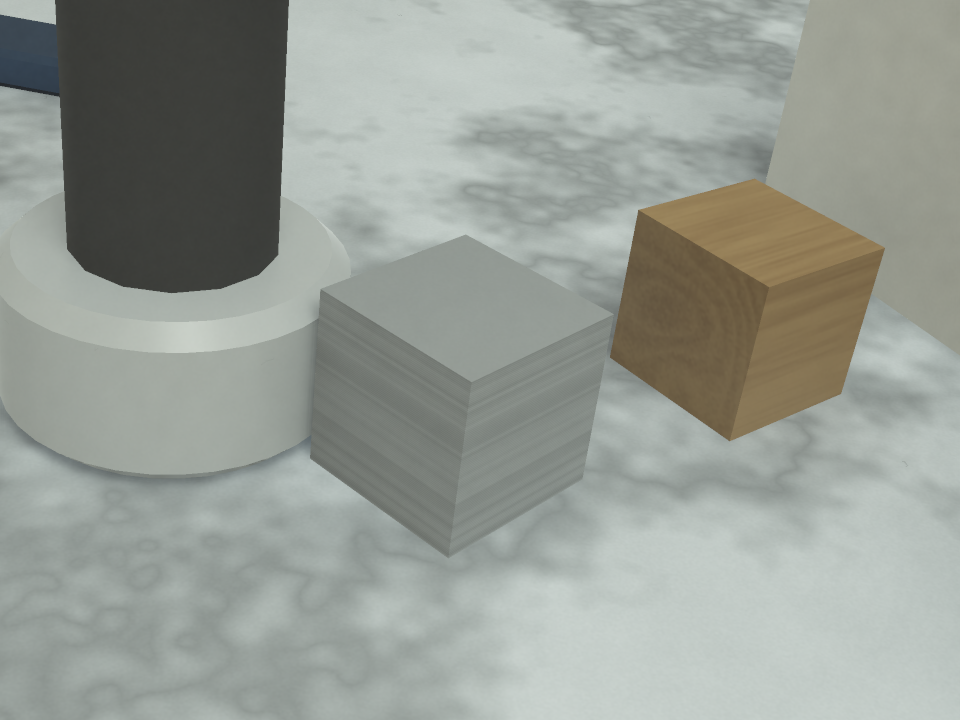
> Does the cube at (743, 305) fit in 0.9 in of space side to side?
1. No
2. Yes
1
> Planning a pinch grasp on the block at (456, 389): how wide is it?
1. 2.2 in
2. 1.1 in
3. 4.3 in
1
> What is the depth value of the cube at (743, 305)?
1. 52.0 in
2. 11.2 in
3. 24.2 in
2
